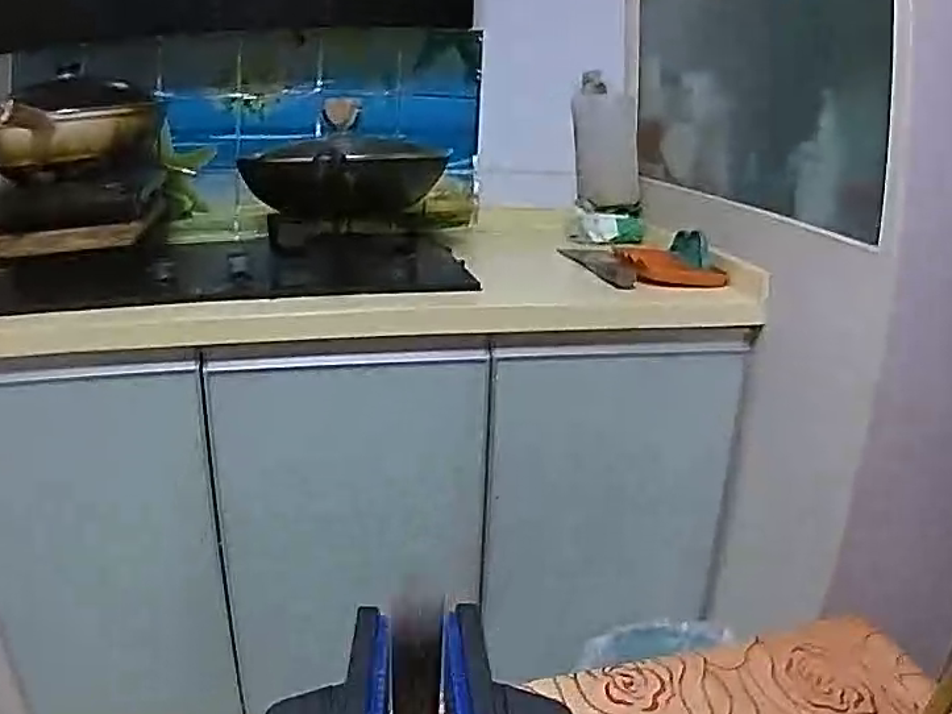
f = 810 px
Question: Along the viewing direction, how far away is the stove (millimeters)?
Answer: ~1163 millimetres

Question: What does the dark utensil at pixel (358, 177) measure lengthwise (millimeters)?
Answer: ~283 millimetres

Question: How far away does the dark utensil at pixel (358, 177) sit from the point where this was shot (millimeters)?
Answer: ~1059 millimetres

